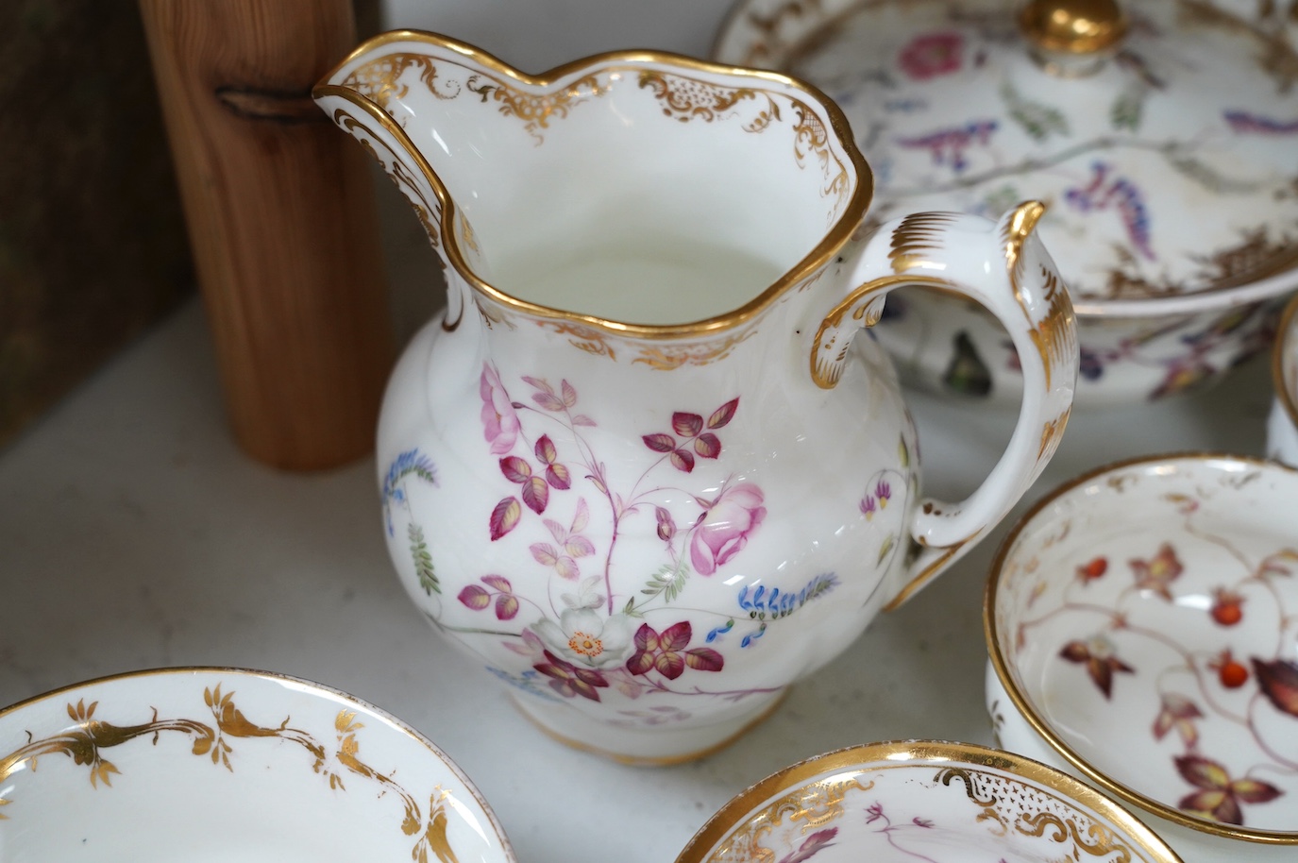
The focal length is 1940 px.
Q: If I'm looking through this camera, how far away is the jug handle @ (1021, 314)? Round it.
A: About 41 centimetres.
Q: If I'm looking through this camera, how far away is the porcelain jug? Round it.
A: About 42 centimetres.
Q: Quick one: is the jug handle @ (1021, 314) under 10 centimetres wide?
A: Yes.
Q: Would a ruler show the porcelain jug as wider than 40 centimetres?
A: No.
